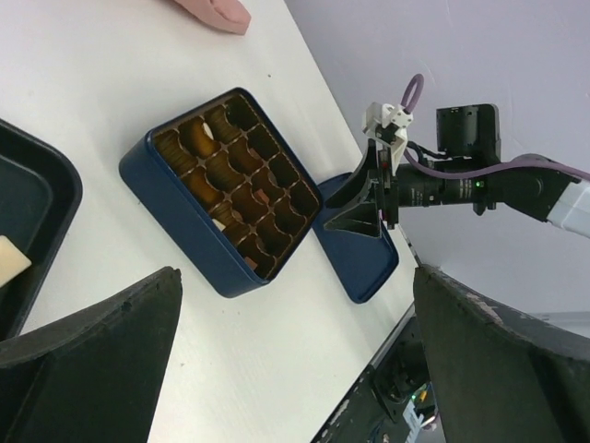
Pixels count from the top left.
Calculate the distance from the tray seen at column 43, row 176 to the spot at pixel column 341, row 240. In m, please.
I'd say 0.405 meters.
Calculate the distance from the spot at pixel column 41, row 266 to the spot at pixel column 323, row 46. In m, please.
I'd say 0.750 meters.
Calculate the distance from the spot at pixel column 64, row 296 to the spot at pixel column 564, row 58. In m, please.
I'd say 0.780 meters.
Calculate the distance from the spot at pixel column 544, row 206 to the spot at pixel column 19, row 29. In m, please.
I'd say 0.550 meters.
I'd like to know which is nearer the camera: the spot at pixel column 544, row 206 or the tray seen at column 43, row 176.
The nearer one is the tray seen at column 43, row 176.
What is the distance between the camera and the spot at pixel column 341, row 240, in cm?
61.5 centimeters or so.
